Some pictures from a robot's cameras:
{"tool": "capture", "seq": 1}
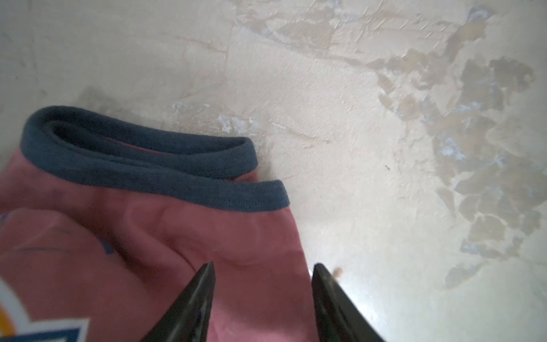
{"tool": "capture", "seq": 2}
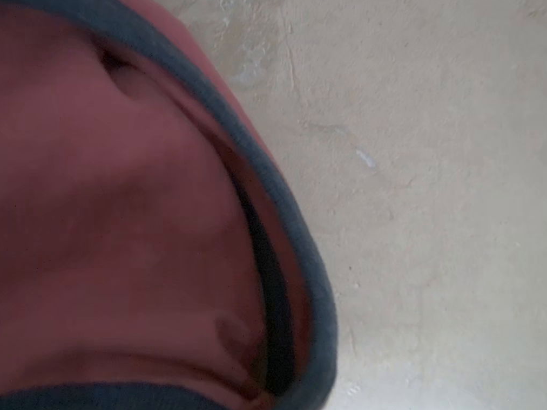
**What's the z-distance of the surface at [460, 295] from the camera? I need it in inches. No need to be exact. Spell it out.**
six inches

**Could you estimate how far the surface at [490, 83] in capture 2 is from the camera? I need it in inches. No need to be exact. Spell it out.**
six inches

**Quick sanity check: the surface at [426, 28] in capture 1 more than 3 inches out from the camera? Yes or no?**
yes

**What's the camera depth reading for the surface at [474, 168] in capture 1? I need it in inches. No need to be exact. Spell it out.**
six inches

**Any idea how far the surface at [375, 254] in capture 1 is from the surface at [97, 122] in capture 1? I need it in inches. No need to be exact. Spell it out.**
eight inches

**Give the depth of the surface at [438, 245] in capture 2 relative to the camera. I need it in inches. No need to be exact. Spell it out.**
six inches

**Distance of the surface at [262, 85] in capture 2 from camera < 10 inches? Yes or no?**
yes

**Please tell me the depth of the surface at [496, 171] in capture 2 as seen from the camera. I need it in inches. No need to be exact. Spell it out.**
six inches

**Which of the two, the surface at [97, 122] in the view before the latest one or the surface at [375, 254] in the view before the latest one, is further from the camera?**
the surface at [375, 254] in the view before the latest one

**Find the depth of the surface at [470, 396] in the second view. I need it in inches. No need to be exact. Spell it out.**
six inches

